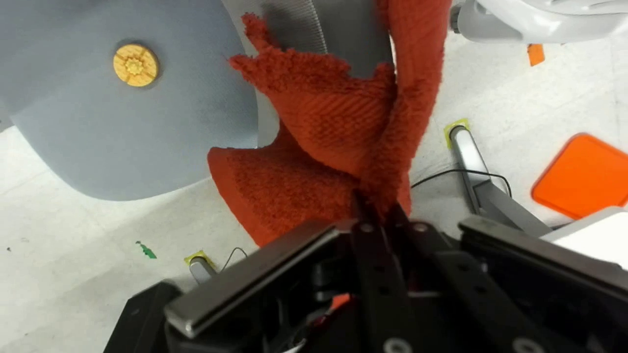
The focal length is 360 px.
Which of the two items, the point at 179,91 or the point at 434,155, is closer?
the point at 179,91

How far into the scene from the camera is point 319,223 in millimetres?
128

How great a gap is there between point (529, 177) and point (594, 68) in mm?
400

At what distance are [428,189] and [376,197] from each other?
3.911 ft

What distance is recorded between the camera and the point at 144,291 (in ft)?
4.614

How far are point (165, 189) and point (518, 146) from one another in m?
1.147

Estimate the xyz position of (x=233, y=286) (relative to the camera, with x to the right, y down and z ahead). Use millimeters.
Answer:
(-21, 29, 94)

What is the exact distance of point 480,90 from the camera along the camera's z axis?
116.3cm

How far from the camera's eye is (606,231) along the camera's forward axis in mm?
668

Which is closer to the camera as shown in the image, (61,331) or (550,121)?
(550,121)

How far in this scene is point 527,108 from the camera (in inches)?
47.17

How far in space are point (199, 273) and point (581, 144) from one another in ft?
4.799

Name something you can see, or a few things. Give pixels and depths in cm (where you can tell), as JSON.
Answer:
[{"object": "red cloth", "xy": [304, 182]}, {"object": "orange square", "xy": [584, 177], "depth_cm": 131.6}, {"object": "yellow disc", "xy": [136, 64], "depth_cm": 63.8}]

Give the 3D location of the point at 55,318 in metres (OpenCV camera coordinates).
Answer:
(-1.032, 0.571, 1.445)

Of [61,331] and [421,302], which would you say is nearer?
[421,302]

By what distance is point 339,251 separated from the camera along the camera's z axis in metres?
0.123

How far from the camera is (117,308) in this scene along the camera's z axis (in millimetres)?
1449

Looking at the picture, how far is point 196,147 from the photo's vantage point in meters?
0.728
